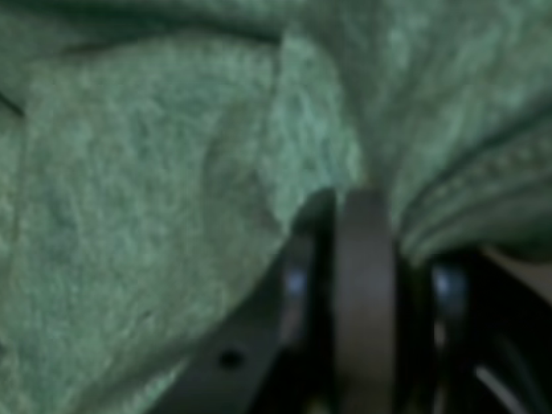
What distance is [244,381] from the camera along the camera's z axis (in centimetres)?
8.0

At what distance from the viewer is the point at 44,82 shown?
0.584 feet

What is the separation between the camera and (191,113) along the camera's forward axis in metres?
0.15

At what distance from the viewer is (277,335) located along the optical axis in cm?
8.7

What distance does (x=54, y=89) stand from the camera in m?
0.18

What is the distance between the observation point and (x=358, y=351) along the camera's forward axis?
8.9 centimetres

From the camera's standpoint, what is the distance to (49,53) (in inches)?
7.14
